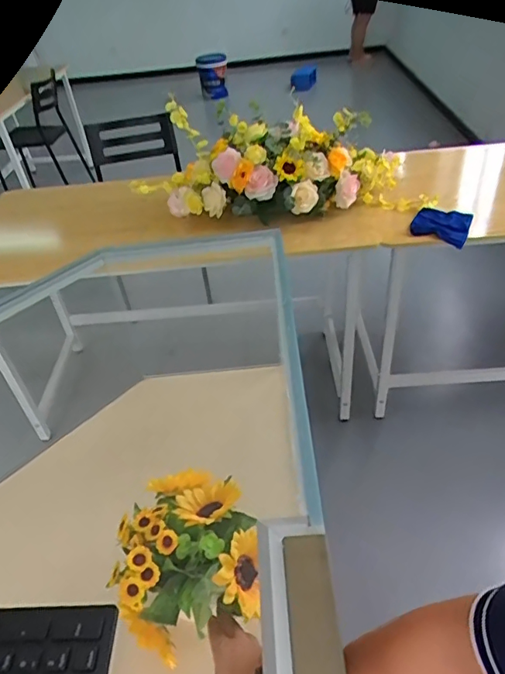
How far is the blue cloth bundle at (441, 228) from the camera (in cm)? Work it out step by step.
Endpoints: (413, 217), (468, 233)
True span ≈ 15.0 cm
Span in the image = √((468 - 413)² + (233 - 217)²) = 57 px
Focal length ≈ 500 px
Depth = focal length · true span / span in the image = 500 · 15.0 / 57 = 131.6 cm
